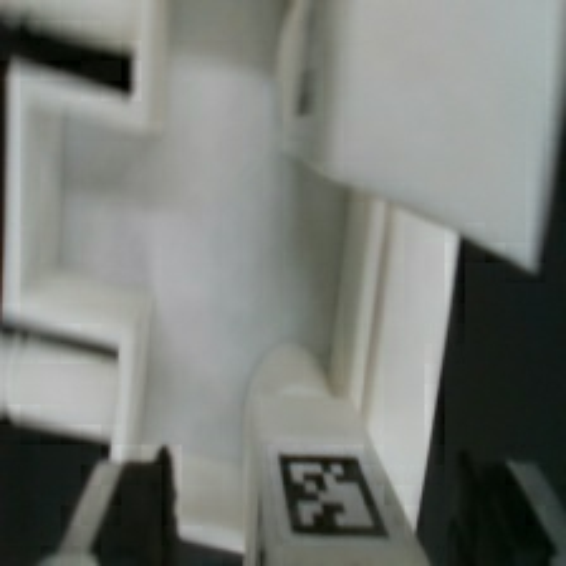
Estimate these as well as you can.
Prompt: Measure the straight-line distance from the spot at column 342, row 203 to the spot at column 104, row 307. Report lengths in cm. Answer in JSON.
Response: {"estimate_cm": 7.9}

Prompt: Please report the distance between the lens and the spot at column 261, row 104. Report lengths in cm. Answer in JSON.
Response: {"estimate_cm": 13.3}

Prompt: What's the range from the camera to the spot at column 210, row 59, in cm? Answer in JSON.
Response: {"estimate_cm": 13.0}

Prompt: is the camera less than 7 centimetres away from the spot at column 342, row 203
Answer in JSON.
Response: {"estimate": false}

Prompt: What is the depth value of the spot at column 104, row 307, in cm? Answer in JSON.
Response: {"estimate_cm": 11.9}

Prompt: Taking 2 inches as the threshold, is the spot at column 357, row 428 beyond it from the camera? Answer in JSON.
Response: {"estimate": true}

